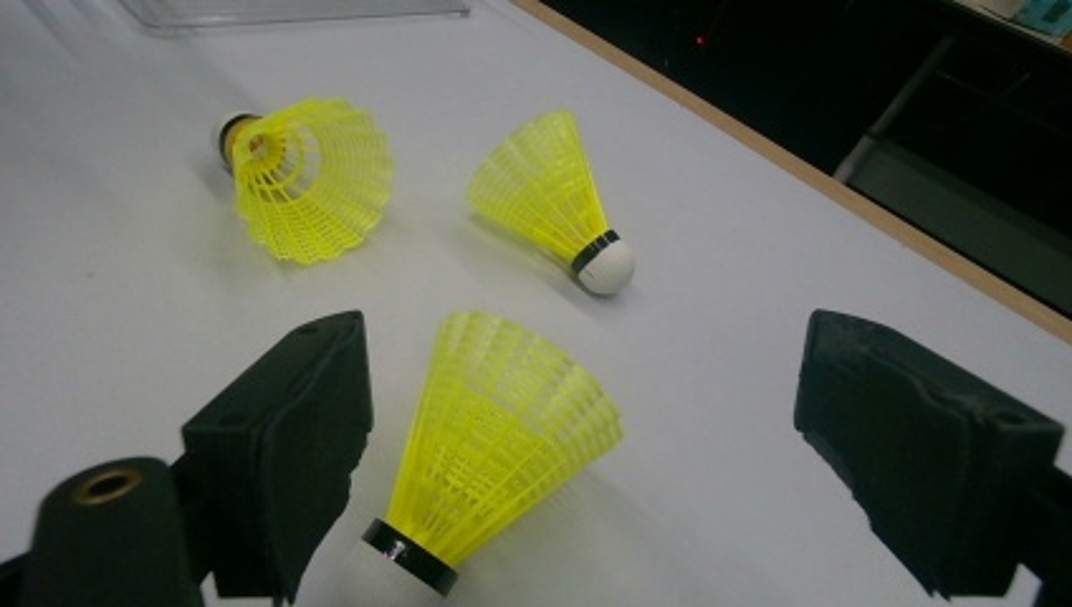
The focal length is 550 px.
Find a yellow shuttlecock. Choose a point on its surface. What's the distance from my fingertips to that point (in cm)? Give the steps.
Where the fingertips would meet: pixel (578, 335), depth: about 11.2 cm
Yellow shuttlecock: pixel (307, 155), depth: about 24.5 cm
Forward = object depth - fingertip depth = 24.5 - 11.2 = 13.3 cm
Right of the fingertips: about -11.1 cm
Down from the fingertips: about -7.3 cm
Total distance = sqrt(forward^2 + right^2 + down^2) = sqrt(13.3^2 + (-11.1)^2 + (-7.3)^2) = 18.8 cm
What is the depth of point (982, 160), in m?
1.425
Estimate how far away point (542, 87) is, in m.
0.410
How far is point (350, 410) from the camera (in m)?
0.085
